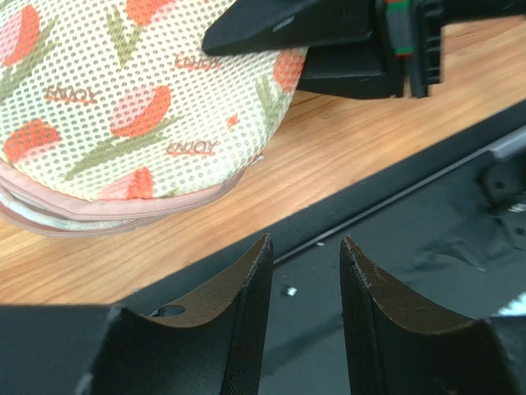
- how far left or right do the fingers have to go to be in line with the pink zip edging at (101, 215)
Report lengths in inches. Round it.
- 3in to the left
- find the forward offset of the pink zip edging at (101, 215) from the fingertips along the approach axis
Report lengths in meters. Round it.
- 0.01m
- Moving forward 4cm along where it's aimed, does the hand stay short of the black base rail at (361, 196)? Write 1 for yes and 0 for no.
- 1
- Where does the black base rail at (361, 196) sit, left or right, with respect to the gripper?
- right
